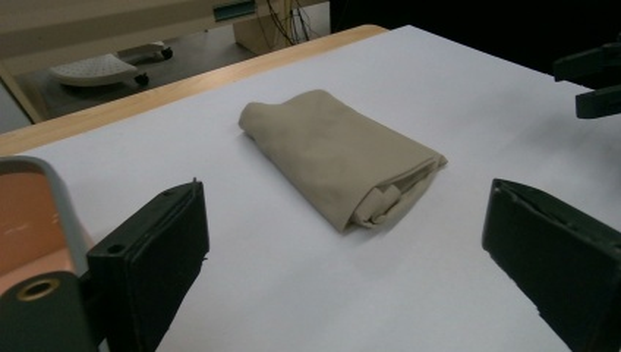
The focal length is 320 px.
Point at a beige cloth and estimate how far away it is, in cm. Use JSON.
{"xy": [361, 170], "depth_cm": 28.1}
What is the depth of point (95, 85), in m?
1.64
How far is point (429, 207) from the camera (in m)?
0.30
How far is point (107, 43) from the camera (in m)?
1.20
